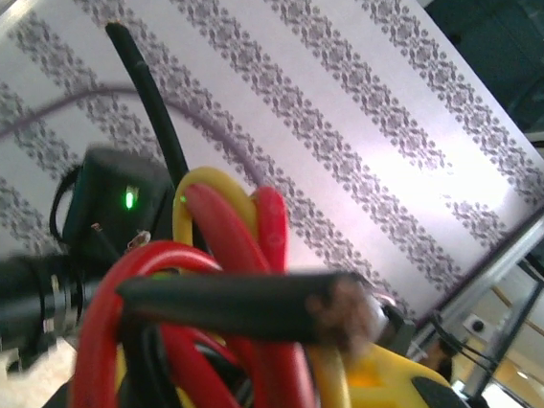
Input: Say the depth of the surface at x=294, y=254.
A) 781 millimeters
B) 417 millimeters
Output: A
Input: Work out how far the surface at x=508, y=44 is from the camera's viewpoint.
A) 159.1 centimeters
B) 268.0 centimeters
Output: B
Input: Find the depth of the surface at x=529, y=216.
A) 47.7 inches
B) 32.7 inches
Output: B
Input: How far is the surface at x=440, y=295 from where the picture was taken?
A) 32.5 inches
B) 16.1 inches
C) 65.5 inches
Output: A
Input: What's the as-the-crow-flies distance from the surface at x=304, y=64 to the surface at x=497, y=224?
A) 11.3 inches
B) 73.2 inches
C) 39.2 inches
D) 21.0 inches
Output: D
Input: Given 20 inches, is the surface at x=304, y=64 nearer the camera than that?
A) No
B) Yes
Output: A
